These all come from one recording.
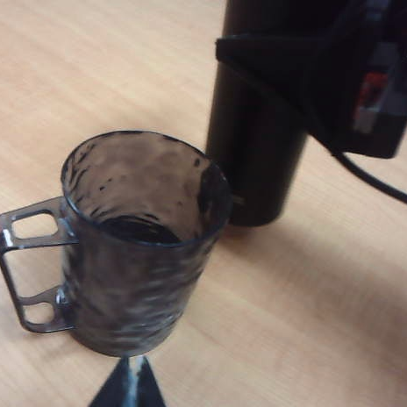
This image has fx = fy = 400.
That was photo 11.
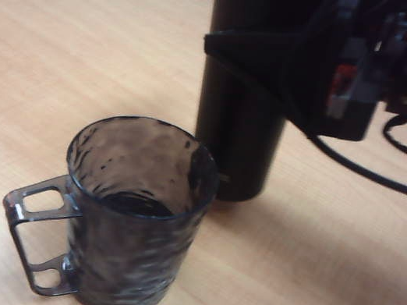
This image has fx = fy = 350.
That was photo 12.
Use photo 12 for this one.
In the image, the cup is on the left.
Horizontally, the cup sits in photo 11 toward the left.
